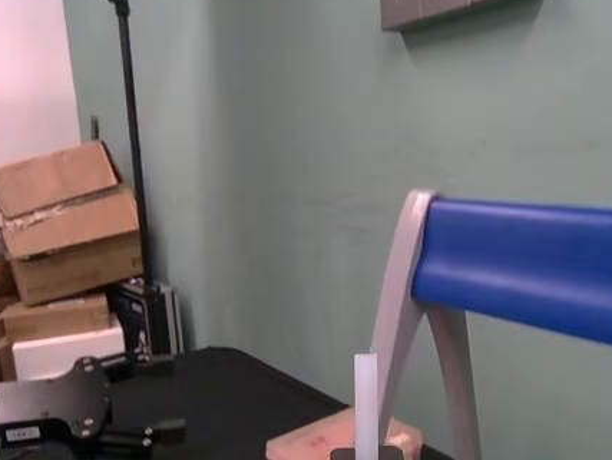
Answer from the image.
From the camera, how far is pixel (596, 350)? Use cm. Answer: about 68.4 centimeters
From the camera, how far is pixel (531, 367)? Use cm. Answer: about 76.7 centimeters
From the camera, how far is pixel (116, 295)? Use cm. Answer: about 183.7 centimeters
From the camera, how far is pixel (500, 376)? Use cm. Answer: about 81.1 centimeters
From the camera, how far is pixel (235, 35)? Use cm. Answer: about 130.9 centimeters
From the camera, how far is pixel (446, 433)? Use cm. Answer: about 90.6 centimeters
